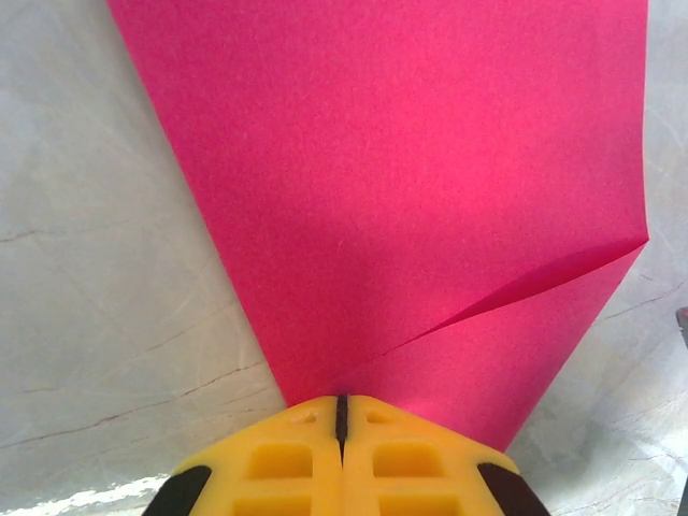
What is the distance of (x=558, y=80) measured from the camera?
81 millimetres

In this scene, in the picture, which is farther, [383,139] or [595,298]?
[595,298]

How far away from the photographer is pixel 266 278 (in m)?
0.07

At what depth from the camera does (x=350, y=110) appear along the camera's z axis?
0.223 feet

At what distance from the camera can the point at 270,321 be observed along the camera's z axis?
0.253 ft

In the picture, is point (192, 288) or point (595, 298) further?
point (595, 298)

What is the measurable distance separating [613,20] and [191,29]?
79 mm

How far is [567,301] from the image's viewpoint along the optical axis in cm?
10.7

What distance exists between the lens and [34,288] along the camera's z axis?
6.1cm

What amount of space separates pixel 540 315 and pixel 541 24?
65 mm

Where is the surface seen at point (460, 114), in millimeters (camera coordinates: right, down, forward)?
(22, -26, 76)

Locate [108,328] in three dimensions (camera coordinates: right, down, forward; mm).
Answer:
(-37, 11, 67)

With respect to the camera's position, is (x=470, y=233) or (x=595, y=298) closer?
(x=470, y=233)

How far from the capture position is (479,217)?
3.41 inches

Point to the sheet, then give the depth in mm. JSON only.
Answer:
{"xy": [407, 194], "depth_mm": 78}

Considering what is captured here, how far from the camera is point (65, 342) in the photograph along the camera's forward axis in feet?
0.21

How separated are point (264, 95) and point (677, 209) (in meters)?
0.11

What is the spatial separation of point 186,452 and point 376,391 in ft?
0.13
